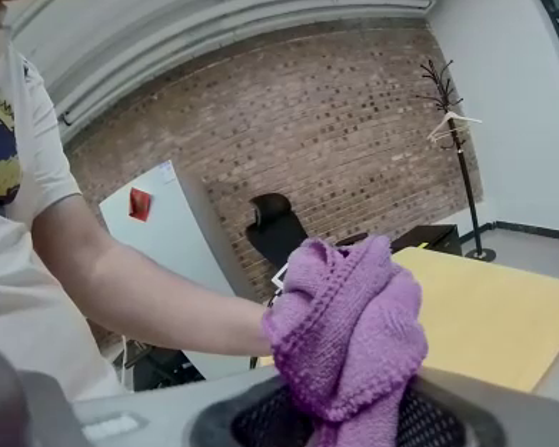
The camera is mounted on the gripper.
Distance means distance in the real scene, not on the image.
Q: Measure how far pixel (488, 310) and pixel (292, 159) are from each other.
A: I'd say 168.6 centimeters.
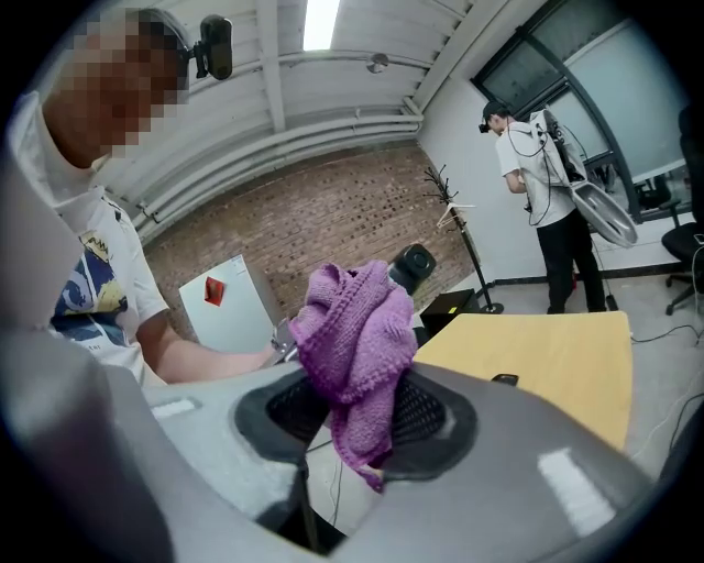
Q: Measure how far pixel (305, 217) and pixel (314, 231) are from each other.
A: I'd say 18.2 centimeters.
